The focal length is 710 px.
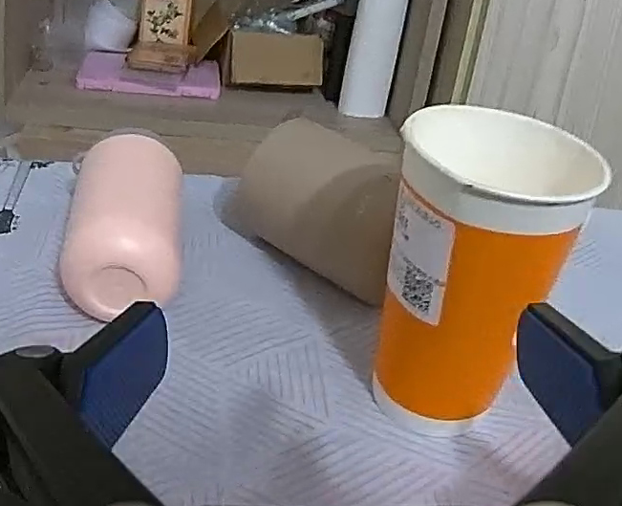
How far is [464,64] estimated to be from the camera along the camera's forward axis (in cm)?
71.8

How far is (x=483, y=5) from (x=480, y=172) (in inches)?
17.58

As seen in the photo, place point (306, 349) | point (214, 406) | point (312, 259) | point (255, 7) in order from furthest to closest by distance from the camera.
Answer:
point (255, 7) > point (312, 259) > point (306, 349) > point (214, 406)

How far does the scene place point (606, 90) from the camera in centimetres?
75.2

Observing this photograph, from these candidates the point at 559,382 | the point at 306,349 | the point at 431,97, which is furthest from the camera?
the point at 431,97

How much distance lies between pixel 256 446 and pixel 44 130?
1.772 feet

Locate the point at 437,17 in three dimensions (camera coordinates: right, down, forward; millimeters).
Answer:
(140, -258, 750)

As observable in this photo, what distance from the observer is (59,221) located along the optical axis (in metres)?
0.418

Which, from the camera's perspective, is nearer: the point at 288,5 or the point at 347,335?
the point at 347,335

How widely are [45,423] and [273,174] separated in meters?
0.319

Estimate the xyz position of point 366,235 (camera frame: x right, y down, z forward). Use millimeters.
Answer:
(28, -9, 366)

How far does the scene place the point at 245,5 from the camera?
38.08 inches

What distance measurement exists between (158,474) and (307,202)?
16.8 centimetres

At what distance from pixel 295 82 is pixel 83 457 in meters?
0.832

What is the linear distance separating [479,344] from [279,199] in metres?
0.152

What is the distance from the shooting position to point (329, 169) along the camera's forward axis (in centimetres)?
38.3

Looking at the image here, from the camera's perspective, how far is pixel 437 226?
0.261 meters

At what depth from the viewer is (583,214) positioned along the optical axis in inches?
10.16

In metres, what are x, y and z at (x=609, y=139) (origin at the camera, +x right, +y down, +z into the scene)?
(0.354, -0.128, 0.789)

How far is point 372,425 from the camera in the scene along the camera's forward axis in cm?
32.5

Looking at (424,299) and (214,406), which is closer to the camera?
(424,299)

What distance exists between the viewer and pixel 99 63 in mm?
840
